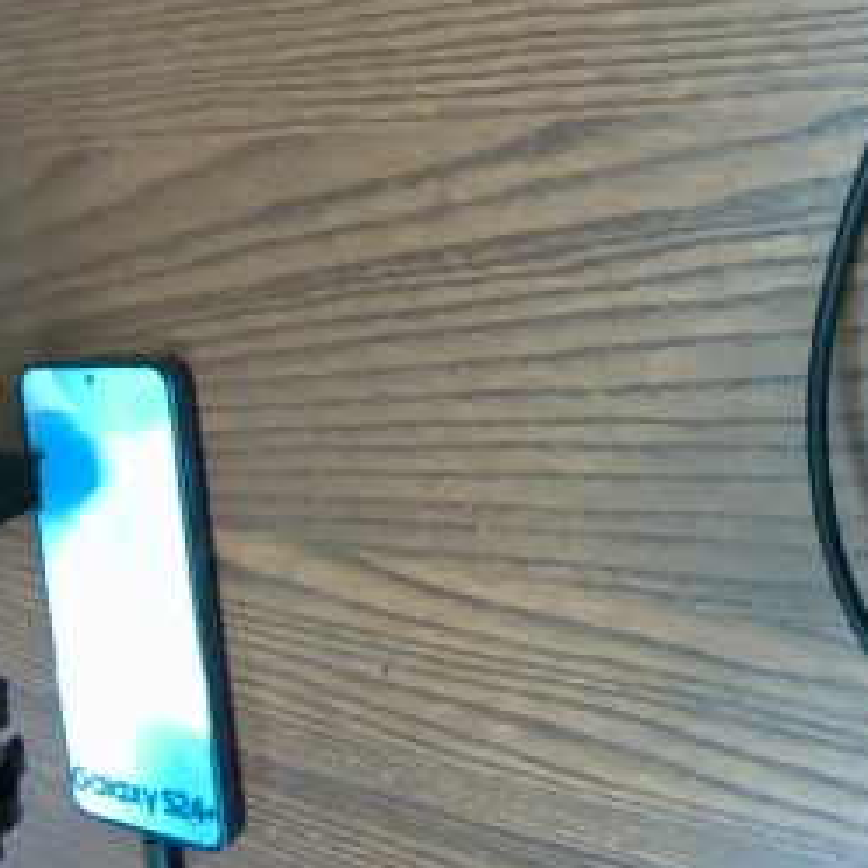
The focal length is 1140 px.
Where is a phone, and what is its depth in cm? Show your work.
Location: (113, 432)
Edges: (104, 361), (161, 837)
Apparent span = sqrt((161 - 104)^2 + (837 - 361)^2) = 479 px
Actual span: about 15.7 cm
Distance from the camera = focal length * actual span / apparent span = 1140 * 15.7 / 479 = 37.4 cm
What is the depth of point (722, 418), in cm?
26.9
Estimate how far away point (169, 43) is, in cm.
34.1
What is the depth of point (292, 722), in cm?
34.6
